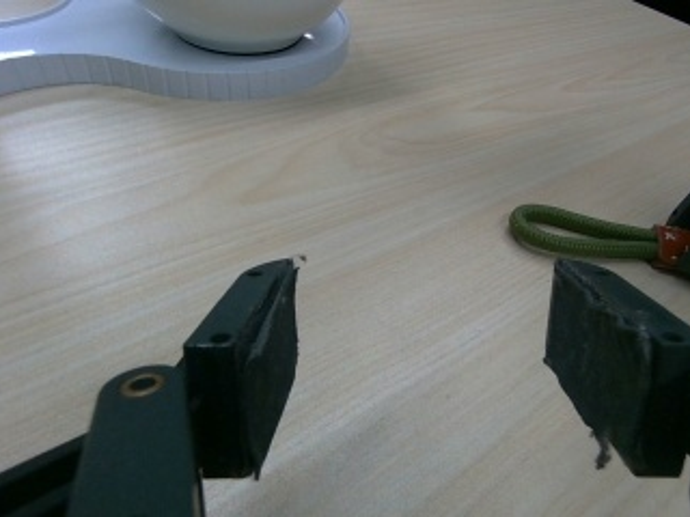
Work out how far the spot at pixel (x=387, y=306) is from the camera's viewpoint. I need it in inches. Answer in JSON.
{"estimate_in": 7}

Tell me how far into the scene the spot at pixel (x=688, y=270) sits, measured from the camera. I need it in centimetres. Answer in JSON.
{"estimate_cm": 19}

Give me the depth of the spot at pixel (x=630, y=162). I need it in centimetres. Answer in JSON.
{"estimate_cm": 26}

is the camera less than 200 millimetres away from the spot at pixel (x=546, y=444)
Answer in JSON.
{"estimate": true}

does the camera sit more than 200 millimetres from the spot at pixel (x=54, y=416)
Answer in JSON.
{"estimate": false}

